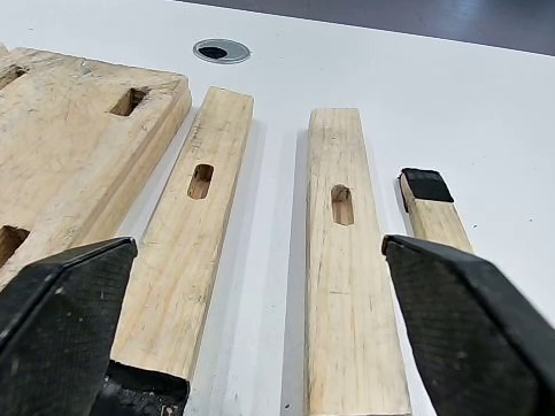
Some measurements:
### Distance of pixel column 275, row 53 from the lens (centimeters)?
38.4

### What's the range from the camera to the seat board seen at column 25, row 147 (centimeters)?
18.9

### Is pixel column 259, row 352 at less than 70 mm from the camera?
No.

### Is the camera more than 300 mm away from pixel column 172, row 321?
No.

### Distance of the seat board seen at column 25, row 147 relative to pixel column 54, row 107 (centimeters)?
4.4

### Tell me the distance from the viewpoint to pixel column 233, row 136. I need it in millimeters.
231

